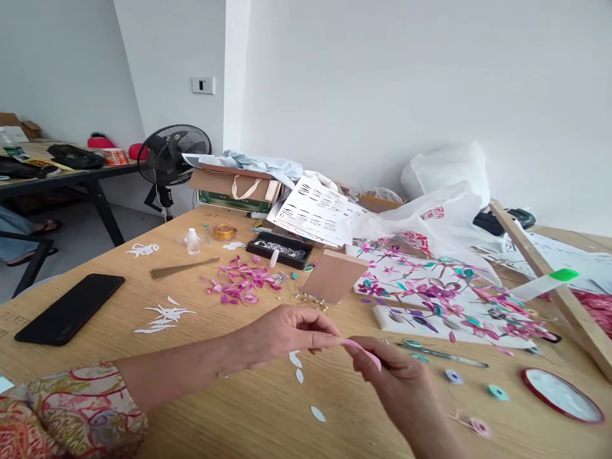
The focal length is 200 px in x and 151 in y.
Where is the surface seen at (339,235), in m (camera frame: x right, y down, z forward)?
(0.091, 0.025, 0.650)

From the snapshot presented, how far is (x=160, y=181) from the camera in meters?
0.925

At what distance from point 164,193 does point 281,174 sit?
83.0 cm

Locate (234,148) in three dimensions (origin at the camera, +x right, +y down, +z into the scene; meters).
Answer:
(-0.417, -0.634, 1.096)

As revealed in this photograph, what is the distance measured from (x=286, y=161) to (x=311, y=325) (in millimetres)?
616

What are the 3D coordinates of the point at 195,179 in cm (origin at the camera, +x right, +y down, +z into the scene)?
(-37.6, -23.3, 61.4)

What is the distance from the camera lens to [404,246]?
0.736 m

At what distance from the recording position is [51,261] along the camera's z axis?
1.004 metres

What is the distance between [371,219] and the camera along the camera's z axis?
750 mm

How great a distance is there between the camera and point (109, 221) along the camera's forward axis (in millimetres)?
981

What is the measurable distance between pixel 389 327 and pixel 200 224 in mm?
572

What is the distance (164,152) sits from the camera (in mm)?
764

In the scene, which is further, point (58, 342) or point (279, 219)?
point (279, 219)

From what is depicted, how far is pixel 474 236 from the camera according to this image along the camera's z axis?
615 mm

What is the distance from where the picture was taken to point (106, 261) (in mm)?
358

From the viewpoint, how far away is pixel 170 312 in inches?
12.23

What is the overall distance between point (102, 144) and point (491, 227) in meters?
2.264

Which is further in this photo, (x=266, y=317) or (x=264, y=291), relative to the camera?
(x=264, y=291)

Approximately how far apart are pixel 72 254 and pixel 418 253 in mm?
1980

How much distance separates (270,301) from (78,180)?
1314 millimetres
